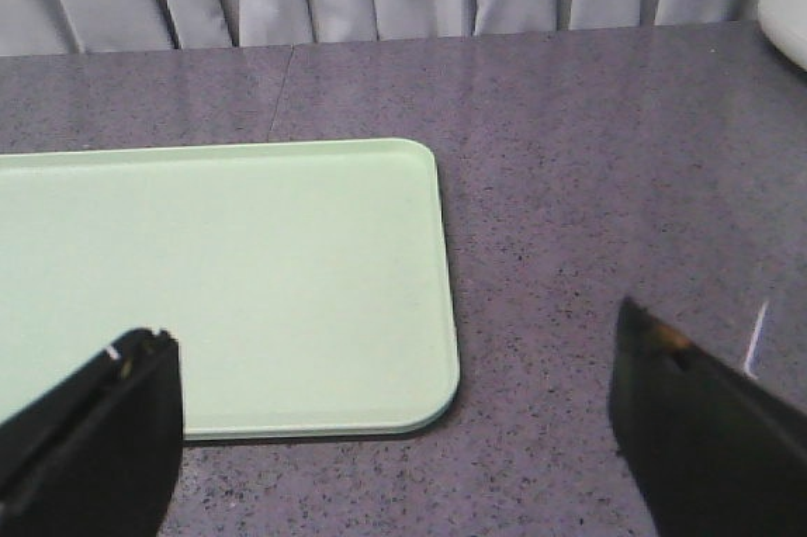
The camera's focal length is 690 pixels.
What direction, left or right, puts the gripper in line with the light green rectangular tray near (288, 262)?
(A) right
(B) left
(B)
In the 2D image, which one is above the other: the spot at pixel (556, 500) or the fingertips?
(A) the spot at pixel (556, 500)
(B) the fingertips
(B)
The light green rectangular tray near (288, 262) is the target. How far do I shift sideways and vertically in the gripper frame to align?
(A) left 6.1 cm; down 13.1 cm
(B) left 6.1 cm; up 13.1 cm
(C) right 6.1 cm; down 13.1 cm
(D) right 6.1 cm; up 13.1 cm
(A)
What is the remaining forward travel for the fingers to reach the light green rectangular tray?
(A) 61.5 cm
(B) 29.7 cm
(B)
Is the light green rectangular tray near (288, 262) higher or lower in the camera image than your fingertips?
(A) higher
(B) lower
(A)
